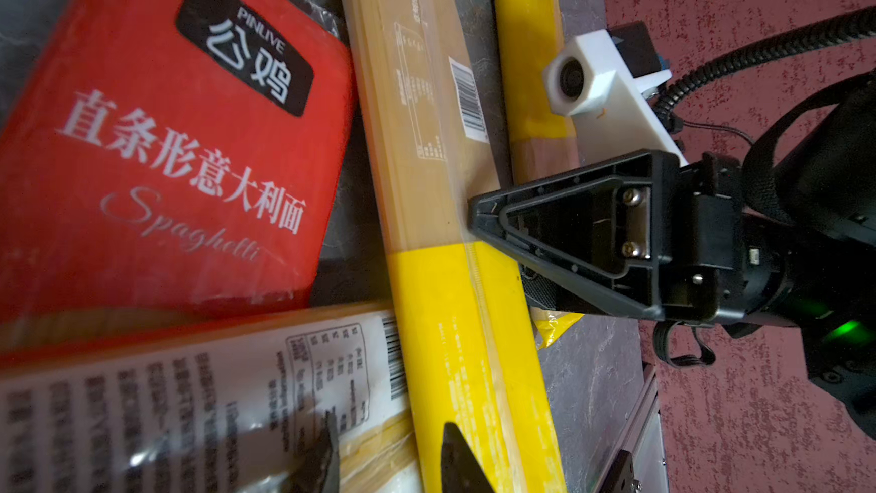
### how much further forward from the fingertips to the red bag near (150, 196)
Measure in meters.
0.019 meters

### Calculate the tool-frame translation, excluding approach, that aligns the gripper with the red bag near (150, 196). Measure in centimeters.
left by 5.8 centimeters, then up by 6.1 centimeters

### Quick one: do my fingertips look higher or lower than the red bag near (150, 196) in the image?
lower

